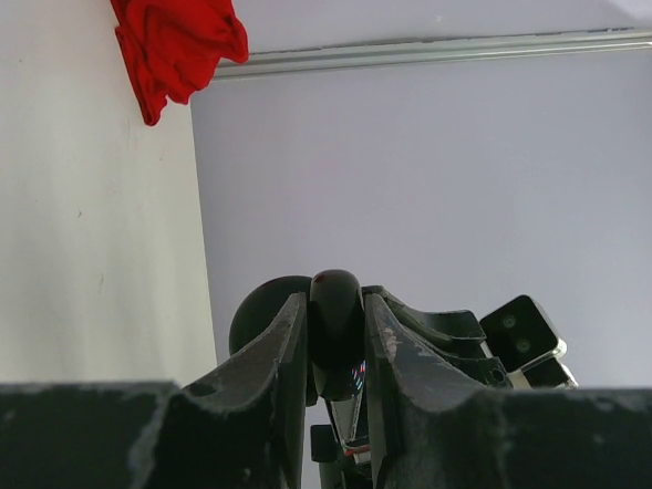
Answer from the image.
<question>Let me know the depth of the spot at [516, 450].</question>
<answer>3.1 cm</answer>
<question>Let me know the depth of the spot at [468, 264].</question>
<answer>79.3 cm</answer>
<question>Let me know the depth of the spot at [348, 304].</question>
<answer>14.1 cm</answer>
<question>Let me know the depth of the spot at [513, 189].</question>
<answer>79.8 cm</answer>
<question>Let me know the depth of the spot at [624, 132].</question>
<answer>80.3 cm</answer>
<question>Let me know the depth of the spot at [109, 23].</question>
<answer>42.5 cm</answer>
